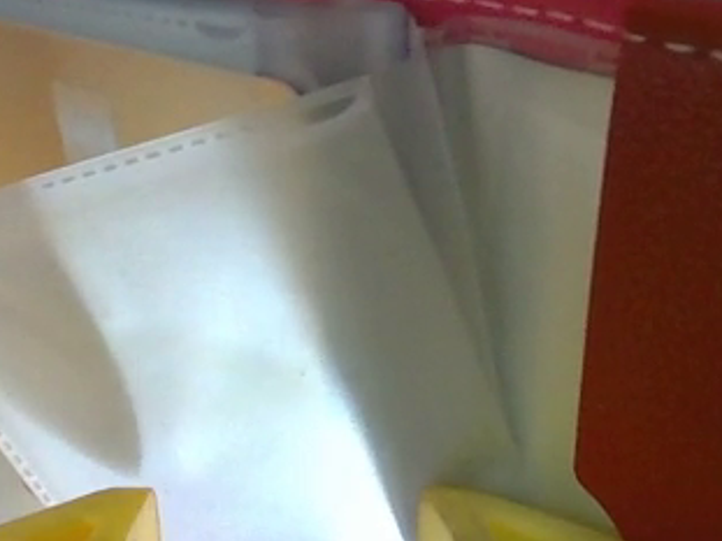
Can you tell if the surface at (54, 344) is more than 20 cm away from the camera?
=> No
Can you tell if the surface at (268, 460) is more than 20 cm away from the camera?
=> No
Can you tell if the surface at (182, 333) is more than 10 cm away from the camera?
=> No
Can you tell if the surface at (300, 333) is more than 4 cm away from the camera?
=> Yes
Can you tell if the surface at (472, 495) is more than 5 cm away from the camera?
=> Yes
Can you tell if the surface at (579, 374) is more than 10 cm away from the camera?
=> No
